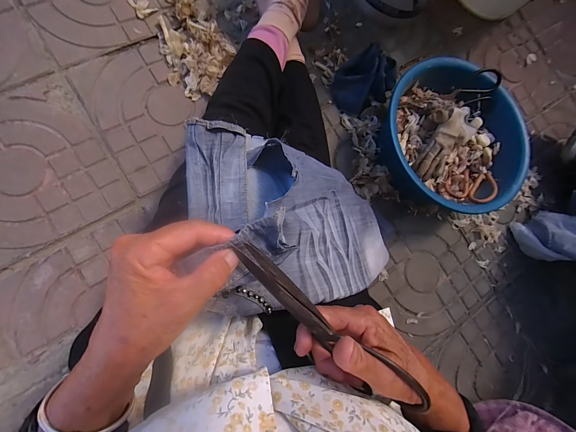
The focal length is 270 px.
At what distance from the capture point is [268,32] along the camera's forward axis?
487mm

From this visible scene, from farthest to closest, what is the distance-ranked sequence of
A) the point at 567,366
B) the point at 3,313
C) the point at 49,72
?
the point at 567,366
the point at 49,72
the point at 3,313

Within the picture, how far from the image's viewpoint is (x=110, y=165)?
56.0 cm

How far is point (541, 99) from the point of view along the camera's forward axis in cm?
79.1

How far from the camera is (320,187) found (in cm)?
35.1

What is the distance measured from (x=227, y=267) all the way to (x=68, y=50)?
0.68 meters

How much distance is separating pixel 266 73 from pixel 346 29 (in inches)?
14.57

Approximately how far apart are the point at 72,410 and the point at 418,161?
24.39 inches

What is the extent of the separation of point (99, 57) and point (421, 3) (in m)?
0.76

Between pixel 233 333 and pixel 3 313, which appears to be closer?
pixel 233 333

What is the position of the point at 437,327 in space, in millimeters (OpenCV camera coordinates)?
(338, 252, 624)

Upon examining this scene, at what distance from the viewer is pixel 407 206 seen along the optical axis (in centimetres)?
66.0

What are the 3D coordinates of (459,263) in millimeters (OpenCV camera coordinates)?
(413, 115, 660)

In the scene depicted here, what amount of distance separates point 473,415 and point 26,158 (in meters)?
0.78

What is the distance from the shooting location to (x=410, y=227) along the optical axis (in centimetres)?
65.8

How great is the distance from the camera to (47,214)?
0.53 meters

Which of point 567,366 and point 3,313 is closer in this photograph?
point 3,313

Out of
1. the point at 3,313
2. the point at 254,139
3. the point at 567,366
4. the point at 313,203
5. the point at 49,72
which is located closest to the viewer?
the point at 313,203

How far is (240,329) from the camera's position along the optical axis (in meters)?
0.28

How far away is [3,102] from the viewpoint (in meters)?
0.54

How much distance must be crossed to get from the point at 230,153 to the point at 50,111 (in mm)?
453

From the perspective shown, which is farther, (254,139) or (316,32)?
(316,32)

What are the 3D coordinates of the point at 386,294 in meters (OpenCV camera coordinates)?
(0.221, 0.178, 0.619)
